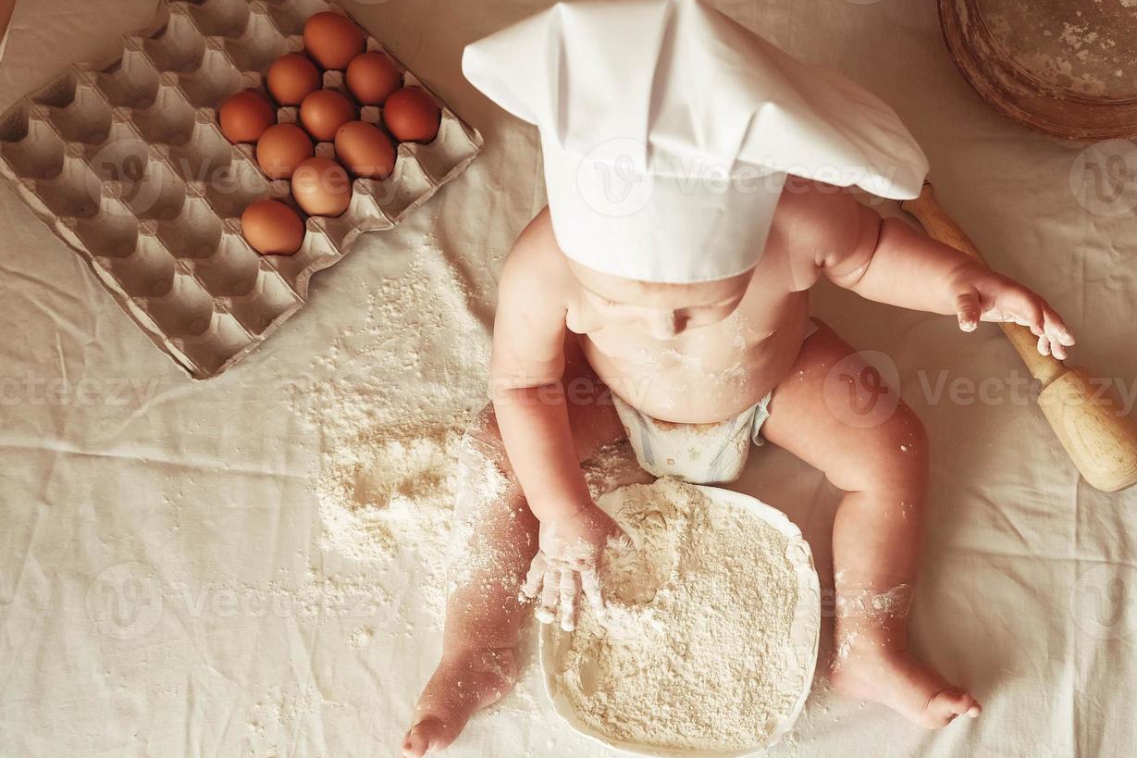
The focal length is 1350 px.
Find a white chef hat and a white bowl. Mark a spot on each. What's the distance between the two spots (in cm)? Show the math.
White chef hat: at (679, 130), depth ≈ 76.4 cm
White bowl: at (797, 631), depth ≈ 105.3 cm
Gap across the image ≈ 34.1 cm
Depth gap = 105.3 - 76.4 = 28.9 cm
Straight-line distance = sqrt(gap across the image^2 + depth gap^2) = sqrt(34.1^2 + 28.9^2) = 44.7 cm
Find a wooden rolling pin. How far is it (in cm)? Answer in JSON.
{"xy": [1062, 387], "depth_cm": 111.0}
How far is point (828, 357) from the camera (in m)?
1.09
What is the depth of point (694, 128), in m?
0.76
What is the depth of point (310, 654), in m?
1.10
